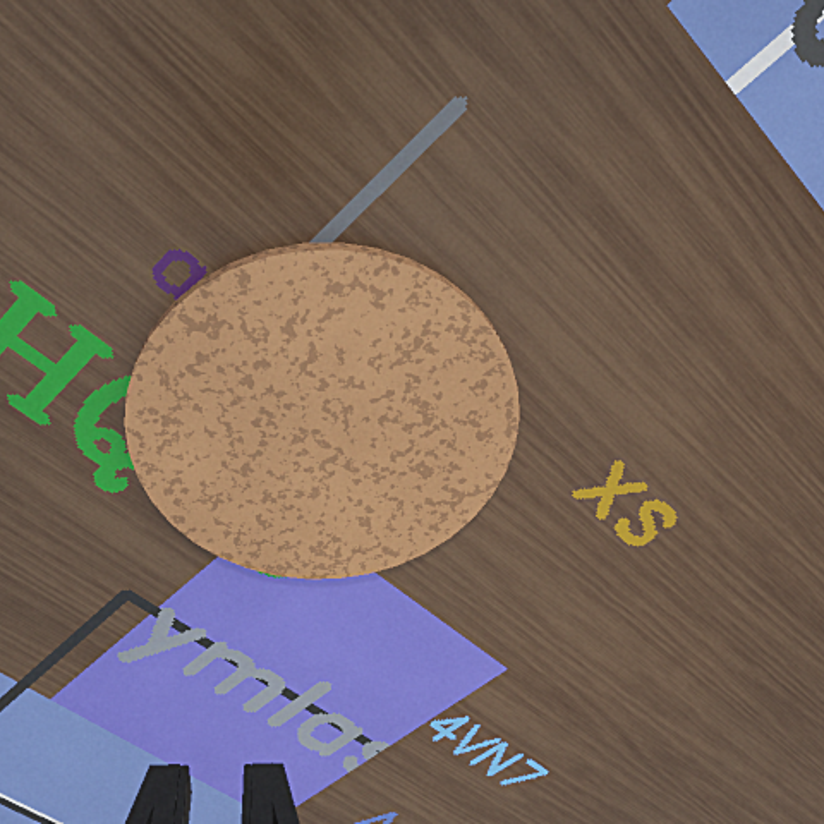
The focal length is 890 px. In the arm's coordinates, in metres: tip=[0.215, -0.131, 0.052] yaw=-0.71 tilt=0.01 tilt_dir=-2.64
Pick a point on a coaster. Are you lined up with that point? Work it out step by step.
Coaster: at (321, 411)
Where the gripper would land: (247, 380)
Gap right in the picture: about 0.017 m
Gap up in the picture: about -0.009 m
Picture right, in the arm's axes = (cos(yaw), sin(yaw)) = (cos(-0.71), sin(-0.71)) = (0.758, -0.652)
Picture up, in the arm's axes = (-sin(yaw), cos(yaw)) = (0.652, 0.758)
Move = gap right * picture right + gap up * picture up = 0.017 * (0.758, -0.652) + (-0.009) * (0.652, 0.758) = (0.007, -0.018) m
Target = tip + move = (0.215, -0.131) + (0.007, -0.018) = (0.222, -0.149) m
Distance to move = sqrt(0.007^2 + (-0.018)^2) = 0.019 m
Lined up (within 0.02 m)? 0.019 < 0.02, so yes
